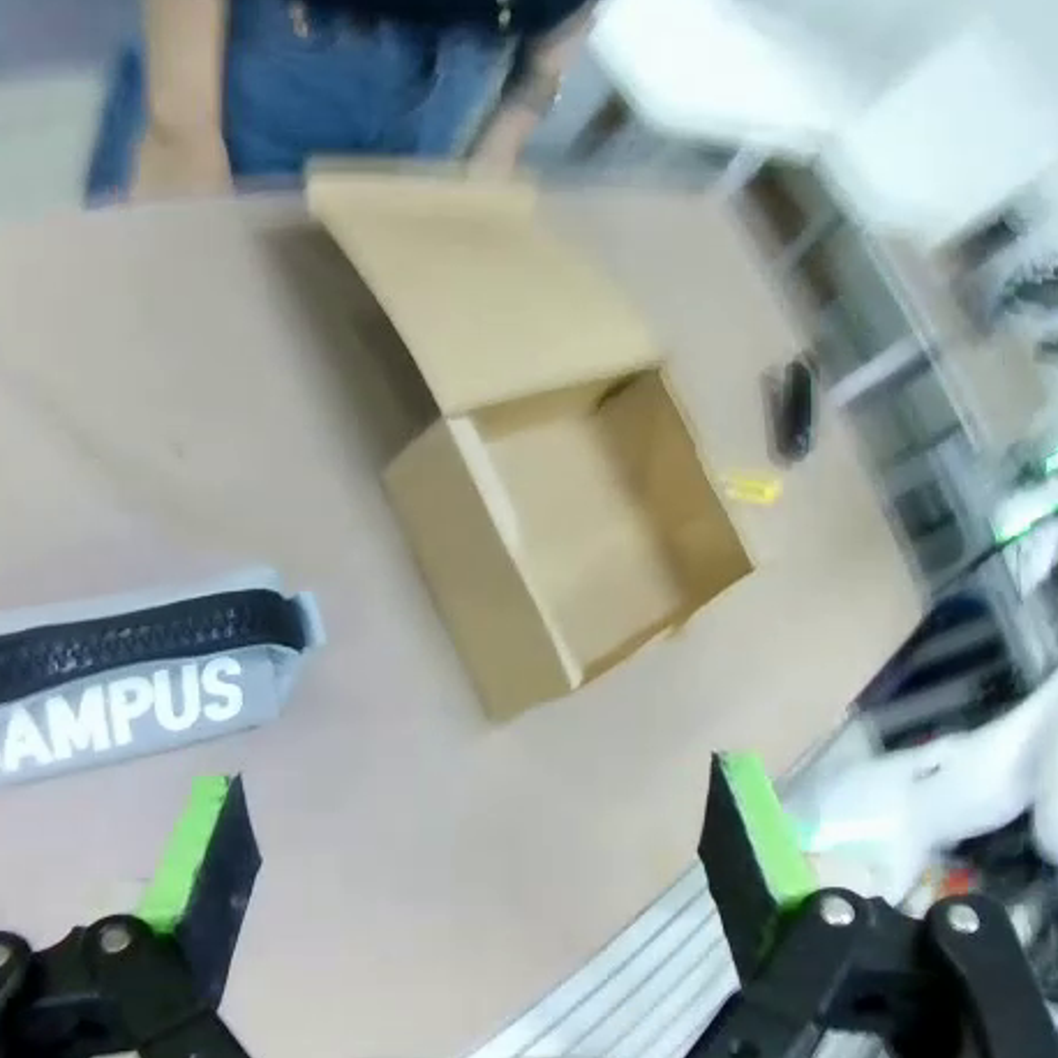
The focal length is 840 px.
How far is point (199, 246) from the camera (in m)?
0.550
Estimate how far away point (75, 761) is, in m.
0.379
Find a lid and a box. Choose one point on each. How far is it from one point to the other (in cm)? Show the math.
Lid: at (502, 310), depth ≈ 55.8 cm
Box: at (564, 518), depth ≈ 63.5 cm
Gap in the image plane ≈ 15.1 cm
Depth gap = 63.5 - 55.8 = 7.7 cm
Total distance = sqrt(gap in the image plane^2 + depth gap^2) = sqrt(15.1^2 + 7.7^2) = 16.9 cm
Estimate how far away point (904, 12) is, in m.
2.332
